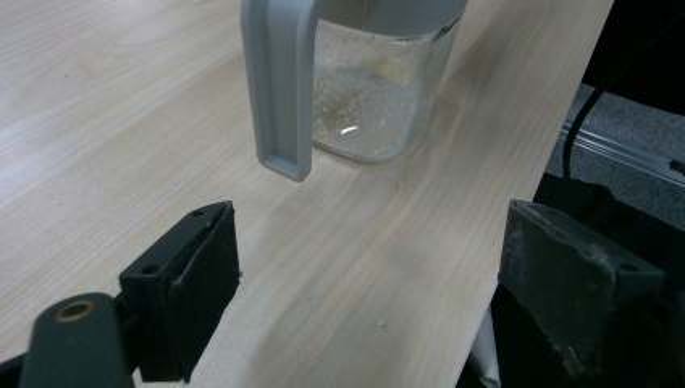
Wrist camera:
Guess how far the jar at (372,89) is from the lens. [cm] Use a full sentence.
From the lens, the jar at (372,89) is about 13.8 cm away.
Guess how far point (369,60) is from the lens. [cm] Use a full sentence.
From the lens, point (369,60) is about 12.8 cm away.
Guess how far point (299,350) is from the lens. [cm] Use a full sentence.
From the lens, point (299,350) is about 12.2 cm away.
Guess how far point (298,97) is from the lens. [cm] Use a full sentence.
From the lens, point (298,97) is about 11.0 cm away.
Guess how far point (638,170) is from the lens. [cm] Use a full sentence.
From the lens, point (638,170) is about 102.9 cm away.
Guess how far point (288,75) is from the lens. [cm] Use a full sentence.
From the lens, point (288,75) is about 10.7 cm away.
